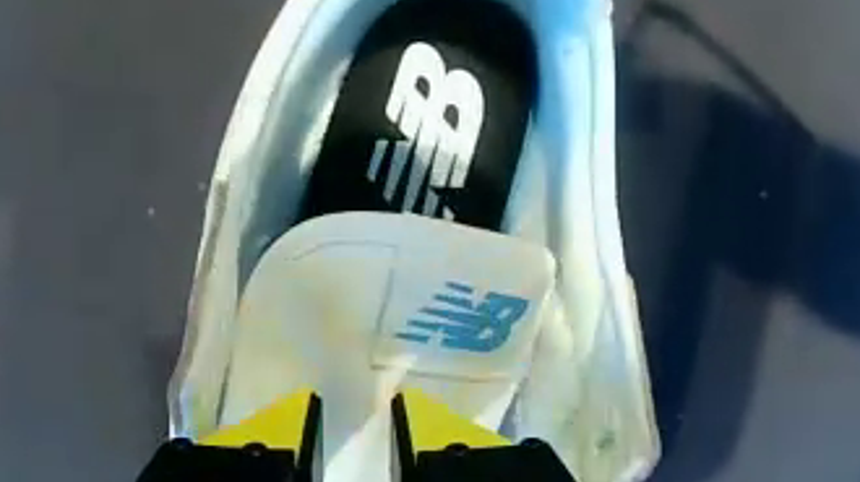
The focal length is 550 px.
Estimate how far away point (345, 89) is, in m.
0.13
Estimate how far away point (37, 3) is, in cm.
19.7
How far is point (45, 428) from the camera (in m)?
0.19
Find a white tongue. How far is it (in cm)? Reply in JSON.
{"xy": [360, 303], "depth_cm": 10.8}
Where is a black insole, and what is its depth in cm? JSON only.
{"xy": [431, 121], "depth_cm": 13.1}
